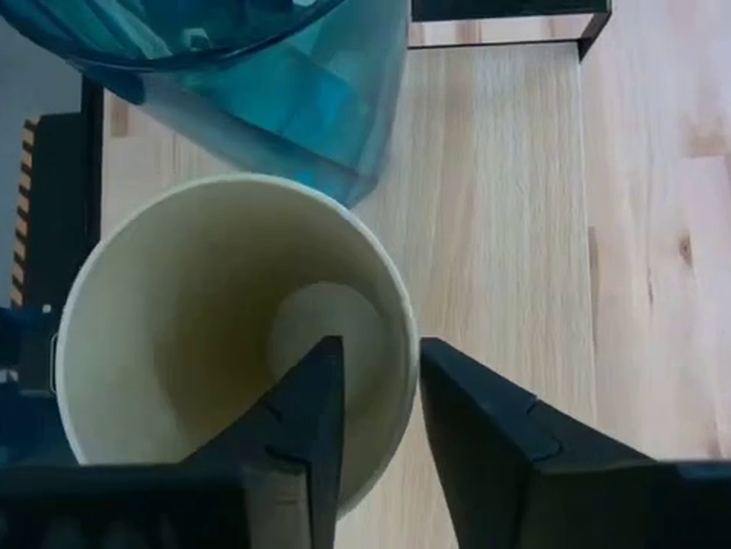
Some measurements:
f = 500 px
farther from camera (the spot at x=555, y=346 vs the spot at x=328, y=266): spot at x=555, y=346
the spot at x=588, y=57 distance from viewpoint (inches): 15.4
viewer distance to the spot at x=288, y=32 (inches): 3.3
line length the spot at x=221, y=389 to the spot at x=288, y=32 (inches): 4.0
greater camera distance (the spot at x=221, y=389, the spot at x=689, y=389): spot at x=689, y=389
the spot at x=192, y=305 depth estimate (inches): 5.2
the spot at x=588, y=57 distance from the spot at x=328, y=266 (inches): 13.7
the spot at x=555, y=346 to the spot at x=689, y=389 dist (inches): 7.8
